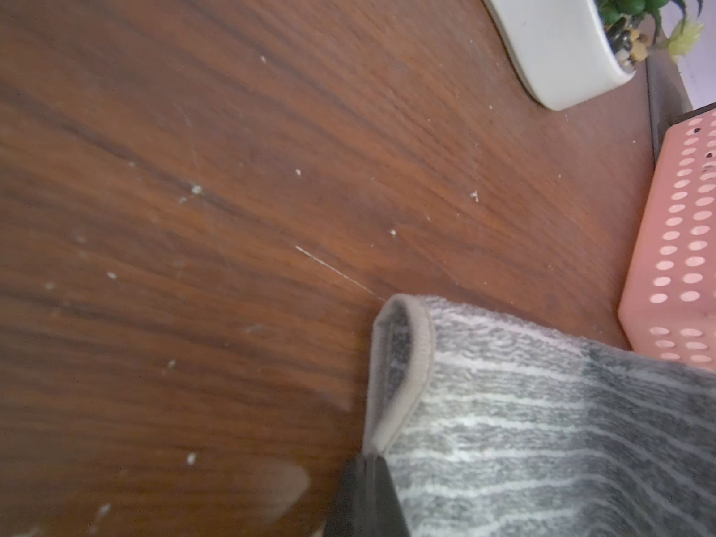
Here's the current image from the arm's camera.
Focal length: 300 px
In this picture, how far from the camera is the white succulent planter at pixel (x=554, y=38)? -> roughly 5.8 inches
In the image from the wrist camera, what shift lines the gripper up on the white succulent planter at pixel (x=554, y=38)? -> right 3.7 inches; up 4.9 inches
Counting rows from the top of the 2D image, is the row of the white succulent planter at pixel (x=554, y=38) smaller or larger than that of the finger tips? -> smaller
